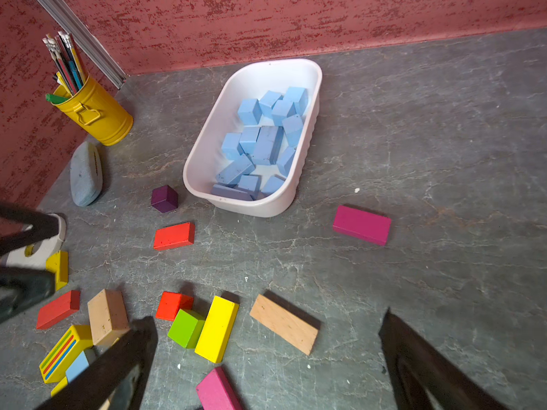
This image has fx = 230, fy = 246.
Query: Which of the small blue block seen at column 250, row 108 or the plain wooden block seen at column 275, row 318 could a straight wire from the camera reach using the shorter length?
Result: The plain wooden block.
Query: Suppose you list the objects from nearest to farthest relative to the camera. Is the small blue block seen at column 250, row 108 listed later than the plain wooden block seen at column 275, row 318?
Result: Yes.
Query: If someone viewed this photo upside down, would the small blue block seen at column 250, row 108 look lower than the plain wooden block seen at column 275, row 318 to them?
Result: Yes.
